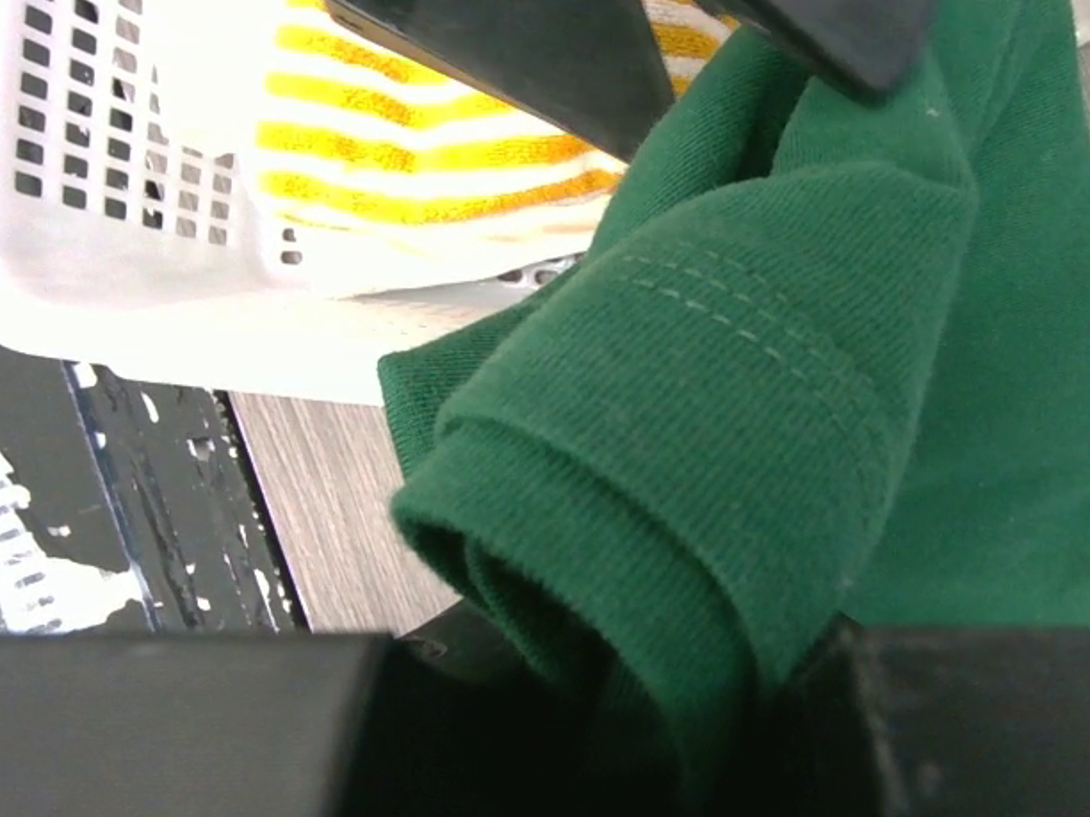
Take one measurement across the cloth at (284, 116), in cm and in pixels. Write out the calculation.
True span ~ 15.4 cm
Edge pixels: (146, 33), (528, 262)
Span in the image = sqrt((528 - 146)**2 + (262 - 33)**2) = 445 px
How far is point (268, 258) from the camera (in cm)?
32.7
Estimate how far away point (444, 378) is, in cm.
9.7
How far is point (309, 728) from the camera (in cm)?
3.1
